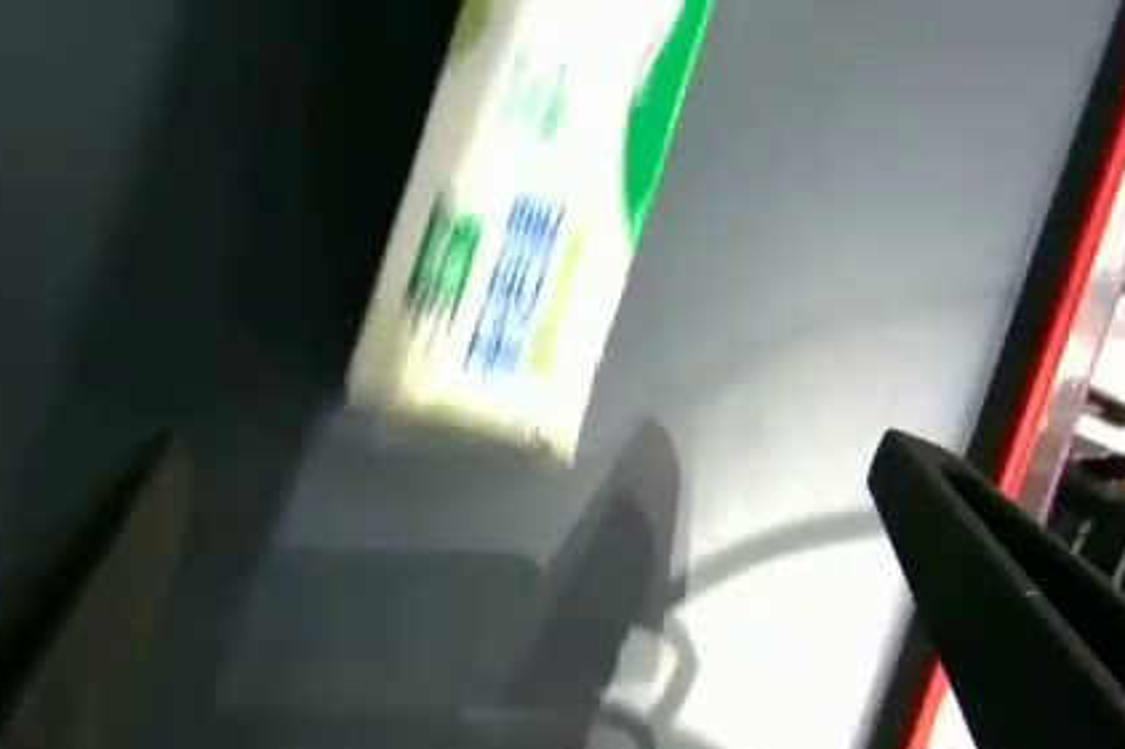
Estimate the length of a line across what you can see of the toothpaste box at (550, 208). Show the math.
Real size: about 4.0 cm
Edge pixels: (414, 165), (638, 236)
Apparent size = sqrt((638 - 414)^2 + (236 - 165)^2) = 235 px
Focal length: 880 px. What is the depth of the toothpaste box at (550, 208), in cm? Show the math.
Distance from the camera = focal length * real size / apparent size = 880 * 4.0 / 235 = 15.0 cm
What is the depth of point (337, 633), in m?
0.19
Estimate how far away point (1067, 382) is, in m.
0.19
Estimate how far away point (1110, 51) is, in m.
0.19
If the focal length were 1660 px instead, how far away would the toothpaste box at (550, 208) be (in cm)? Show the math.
Distance from the camera = focal length * real size / apparent size = 1660 * 4.0 / 235 = 28.3 cm
